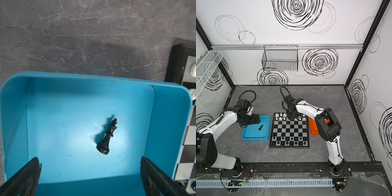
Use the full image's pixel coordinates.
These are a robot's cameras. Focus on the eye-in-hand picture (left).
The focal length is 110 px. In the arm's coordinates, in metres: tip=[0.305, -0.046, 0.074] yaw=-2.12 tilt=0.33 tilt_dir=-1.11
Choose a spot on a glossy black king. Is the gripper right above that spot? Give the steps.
Glossy black king: at (108, 137)
Where the gripper would land: (81, 128)
Error right in the image ≈ 0.037 m
Error up in the image ≈ -0.011 m
Image right, in the arm's axes = (cos(yaw), sin(yaw)) = (cos(-2.12), sin(-2.12)) = (-0.522, -0.853)
Image up, in the arm's axes = (-sin(yaw), cos(yaw)) = (0.853, -0.522)
Move = error right · image right + error up · image up = 0.037 · (-0.522, -0.853) + (-0.011) · (0.853, -0.522) = (-0.029, -0.026) m
Goal = tip + move = (0.305, -0.046) + (-0.029, -0.026) = (0.276, -0.072) m
Distance to move = √((-0.029)² + (-0.026)²) = 0.039 m
Lined up (within 0.02 m)? 0.039 ≥ 0.02, so no
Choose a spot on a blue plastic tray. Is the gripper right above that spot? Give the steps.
Blue plastic tray: at (13, 119)
Where the gripper would land: (81, 128)
Error right in the image ≈ -0.069 m
Error up in the image ≈ 0.032 m
Image right, in the arm's axes = (cos(yaw), sin(yaw)) = (cos(-2.12), sin(-2.12)) = (-0.522, -0.853)
Image up, in the arm's axes = (-sin(yaw), cos(yaw)) = (0.853, -0.522)
Move = error right · image right + error up · image up = -0.069 · (-0.522, -0.853) + 0.032 · (0.853, -0.522) = (0.063, 0.042) m
Goal = tip + move = (0.305, -0.046) + (0.063, 0.042) = (0.368, -0.004) m
Distance to move = √(0.063² + 0.042²) = 0.076 m
Lined up (within 0.02 m)? 0.076 ≥ 0.02, so no
